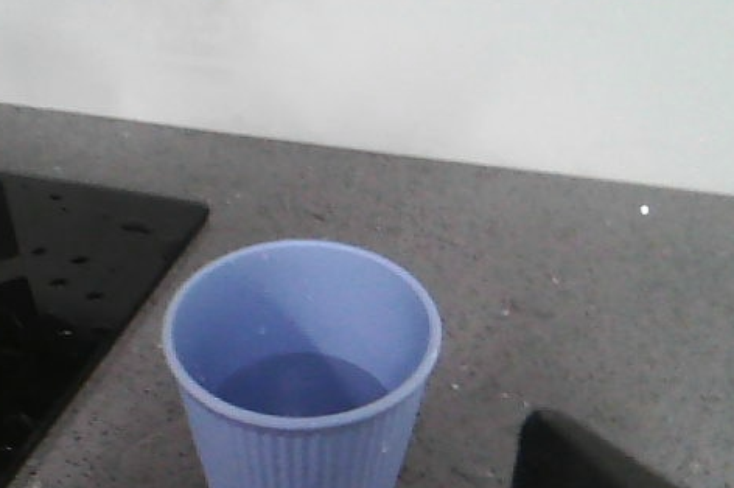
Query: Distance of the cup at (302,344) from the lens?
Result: 0.276 m
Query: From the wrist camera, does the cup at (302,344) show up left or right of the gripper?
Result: Right
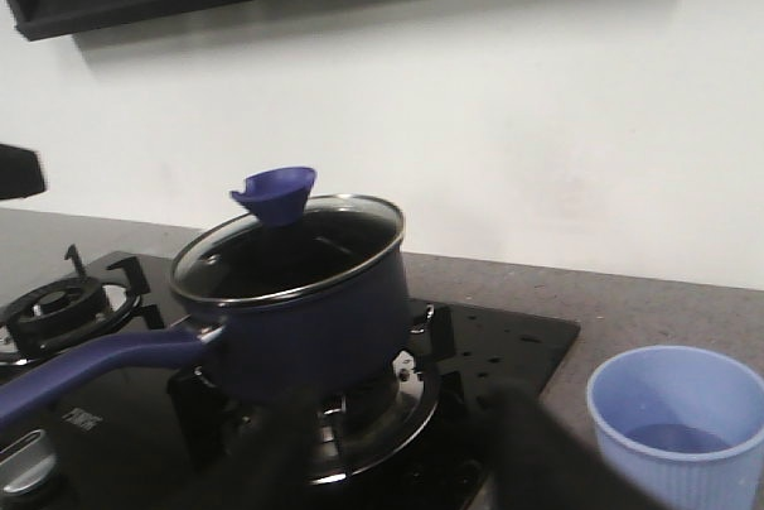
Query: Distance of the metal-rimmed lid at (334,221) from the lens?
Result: 0.472 m
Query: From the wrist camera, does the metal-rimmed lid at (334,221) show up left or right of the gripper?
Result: Left
